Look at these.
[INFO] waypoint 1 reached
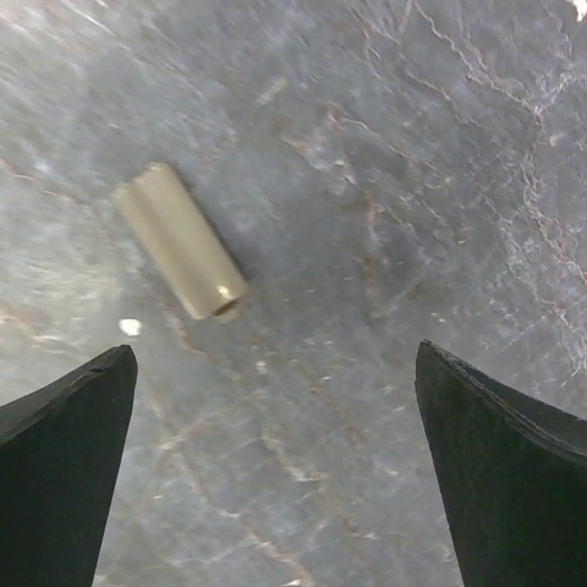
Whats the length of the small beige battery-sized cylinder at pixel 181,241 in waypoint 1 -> 0.058 m.
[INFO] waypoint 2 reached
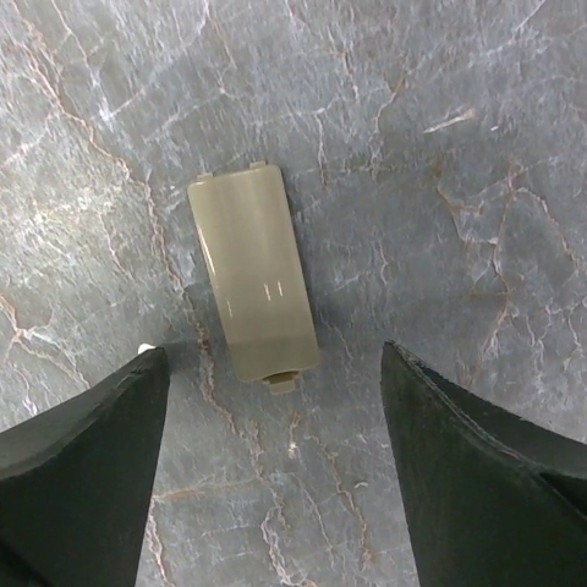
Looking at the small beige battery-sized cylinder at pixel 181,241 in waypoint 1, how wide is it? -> 0.024 m.
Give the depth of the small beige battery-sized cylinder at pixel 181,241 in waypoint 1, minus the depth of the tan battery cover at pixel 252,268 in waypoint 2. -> 0.054 m.
